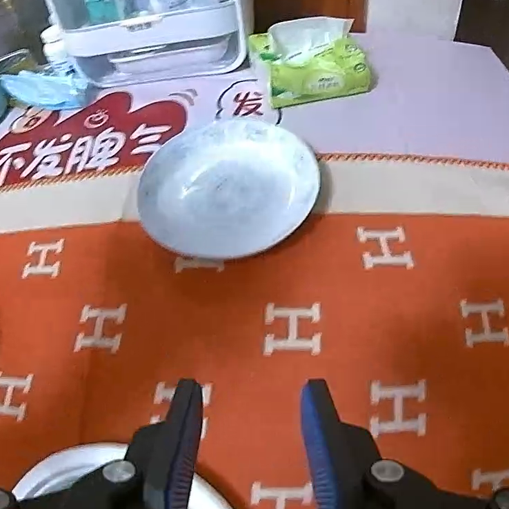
Is a gripper opening of 80 mm wide enough to fit around the white plate located at (223, 190)?
=> No.
quick one: in the image, would the white plate located at (223, 190) go down or up to get to the green packet?
=> Up.
If the green packet were picked up and set down at the white plate located at (223, 190), which way would it have moved across the image: left or right?
=> Left.
